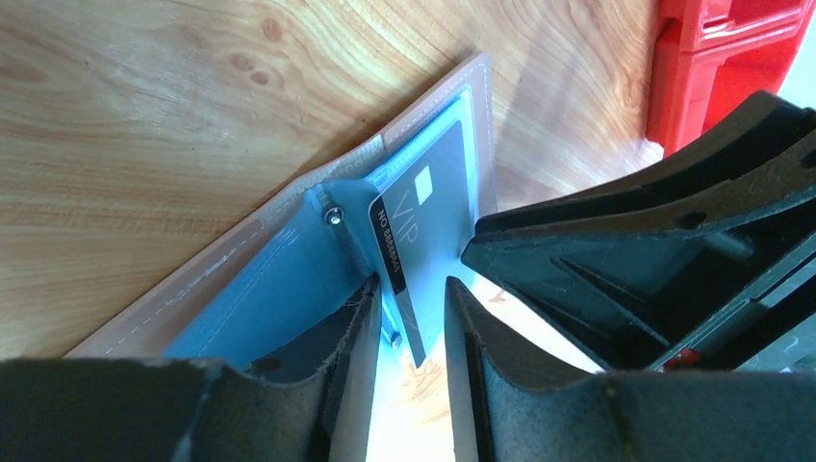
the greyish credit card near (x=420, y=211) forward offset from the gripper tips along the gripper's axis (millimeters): 16
